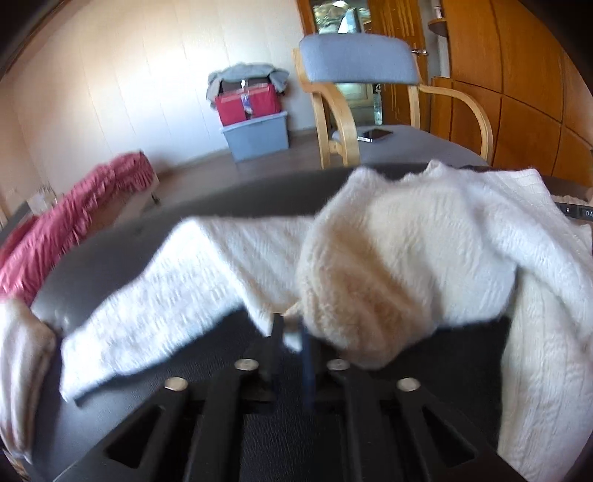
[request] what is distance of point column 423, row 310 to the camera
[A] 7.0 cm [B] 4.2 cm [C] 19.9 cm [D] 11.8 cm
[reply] D
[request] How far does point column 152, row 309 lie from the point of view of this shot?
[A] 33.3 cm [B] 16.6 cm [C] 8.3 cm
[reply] B
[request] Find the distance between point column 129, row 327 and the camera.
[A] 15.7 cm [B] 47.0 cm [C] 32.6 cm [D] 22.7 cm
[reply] A
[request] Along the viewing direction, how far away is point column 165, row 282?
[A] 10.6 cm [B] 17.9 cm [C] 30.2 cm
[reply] B
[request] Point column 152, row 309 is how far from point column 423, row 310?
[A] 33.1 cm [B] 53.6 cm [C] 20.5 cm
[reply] C
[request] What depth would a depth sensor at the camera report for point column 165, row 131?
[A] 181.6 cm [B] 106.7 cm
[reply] A
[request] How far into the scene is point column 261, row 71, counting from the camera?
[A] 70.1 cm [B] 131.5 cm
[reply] B
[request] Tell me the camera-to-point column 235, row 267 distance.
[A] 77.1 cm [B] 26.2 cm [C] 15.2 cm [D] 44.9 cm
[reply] C
